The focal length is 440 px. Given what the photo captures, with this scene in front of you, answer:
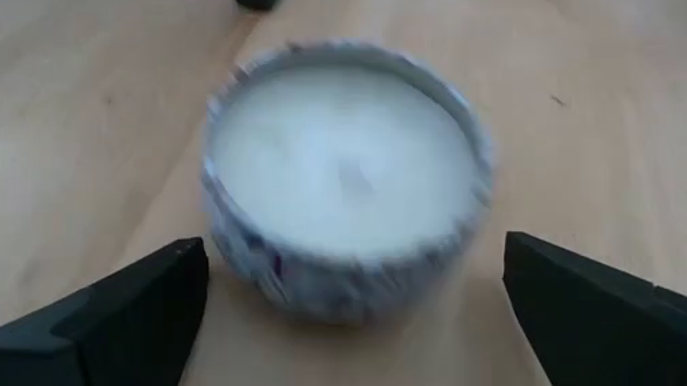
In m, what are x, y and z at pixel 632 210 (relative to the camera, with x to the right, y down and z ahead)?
(0.091, 0.005, 0.144)

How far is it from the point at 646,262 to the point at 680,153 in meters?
0.054

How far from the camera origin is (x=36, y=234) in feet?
0.354

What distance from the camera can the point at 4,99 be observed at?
0.421ft

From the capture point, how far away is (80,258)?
0.107 metres

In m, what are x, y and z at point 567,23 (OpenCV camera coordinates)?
(0.098, -0.075, 0.197)

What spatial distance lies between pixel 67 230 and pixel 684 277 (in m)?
0.172

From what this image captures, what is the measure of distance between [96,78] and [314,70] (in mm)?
78

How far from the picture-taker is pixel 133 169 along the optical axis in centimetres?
12.3

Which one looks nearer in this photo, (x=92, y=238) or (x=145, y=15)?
(x=92, y=238)

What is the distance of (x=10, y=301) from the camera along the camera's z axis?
9.9 centimetres

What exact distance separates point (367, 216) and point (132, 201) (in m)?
0.067

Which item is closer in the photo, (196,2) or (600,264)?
(600,264)

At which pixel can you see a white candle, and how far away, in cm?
(344,174), 9.8 cm

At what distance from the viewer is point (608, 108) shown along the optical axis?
16.9cm

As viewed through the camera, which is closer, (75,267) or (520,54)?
(75,267)

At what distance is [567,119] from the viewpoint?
0.533 ft

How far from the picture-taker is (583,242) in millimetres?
134
